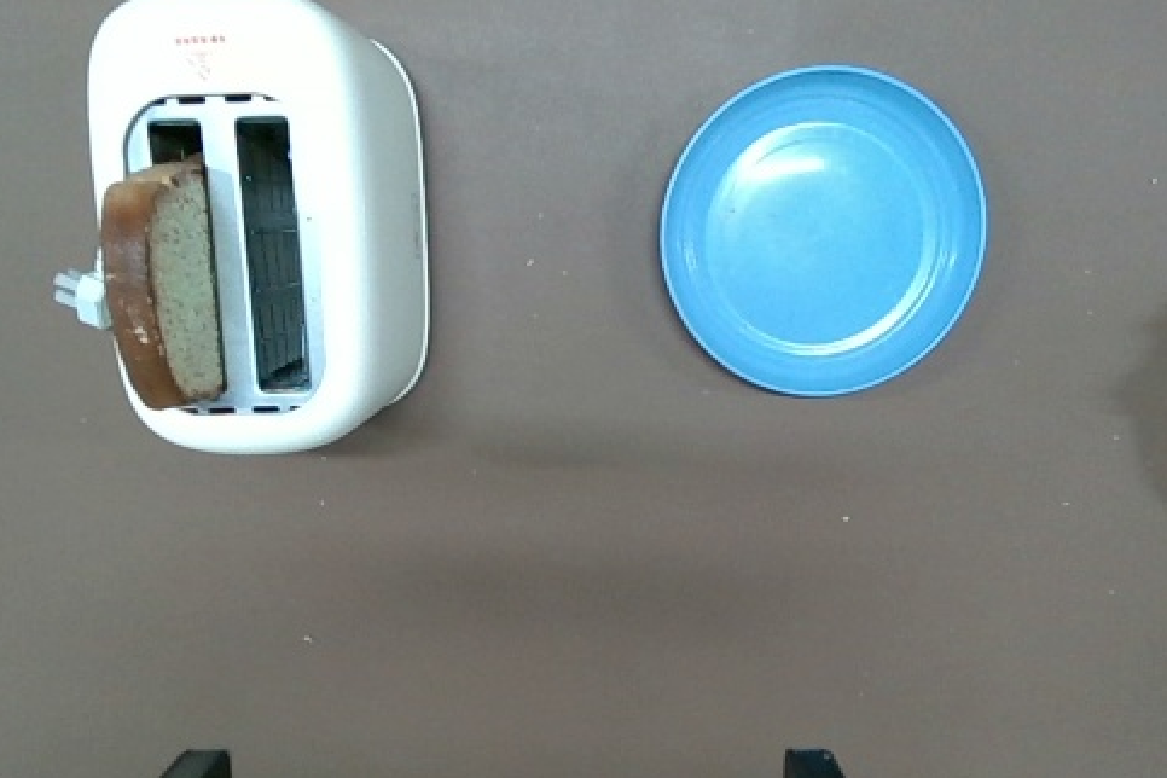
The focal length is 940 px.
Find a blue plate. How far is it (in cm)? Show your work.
Position in the image: (822, 230)
Edge pixels: (822, 66), (822, 395)
Span in the image = 395 - 66 = 329 px
Actual span ≈ 19.9 cm
Depth = focal length * actual span / span in the image = 940 * 19.9 / 329 = 56.9 cm
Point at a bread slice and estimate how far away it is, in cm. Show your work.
Position in the image: (158, 235)
Edge pixels: (150, 169), (171, 407)
Span in the image = sqrt((171 - 150)^2 + (407 - 169)^2) = 239 px
Actual span ≈ 10.2 cm
Depth = focal length * actual span / span in the image = 940 * 10.2 / 239 = 40.1 cm
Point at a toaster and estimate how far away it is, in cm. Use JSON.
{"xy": [237, 73], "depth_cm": 42.5}
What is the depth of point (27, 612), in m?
0.657
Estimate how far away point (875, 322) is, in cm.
59.3
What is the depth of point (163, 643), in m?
0.659
